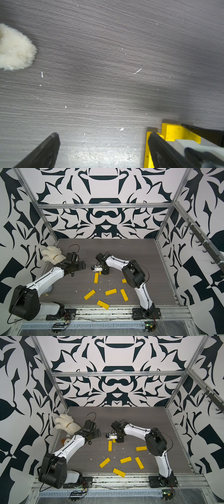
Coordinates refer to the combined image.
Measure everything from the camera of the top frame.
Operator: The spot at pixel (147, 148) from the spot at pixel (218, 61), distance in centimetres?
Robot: 30.2 cm.
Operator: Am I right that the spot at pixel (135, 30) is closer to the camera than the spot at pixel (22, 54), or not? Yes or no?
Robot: No.
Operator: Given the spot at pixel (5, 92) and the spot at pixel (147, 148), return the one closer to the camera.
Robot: The spot at pixel (5, 92).
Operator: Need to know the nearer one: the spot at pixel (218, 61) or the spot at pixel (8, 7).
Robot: The spot at pixel (8, 7).
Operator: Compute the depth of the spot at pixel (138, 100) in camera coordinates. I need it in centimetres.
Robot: 21.9 cm.
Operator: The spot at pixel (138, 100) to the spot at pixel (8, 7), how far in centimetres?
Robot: 29.1 cm.
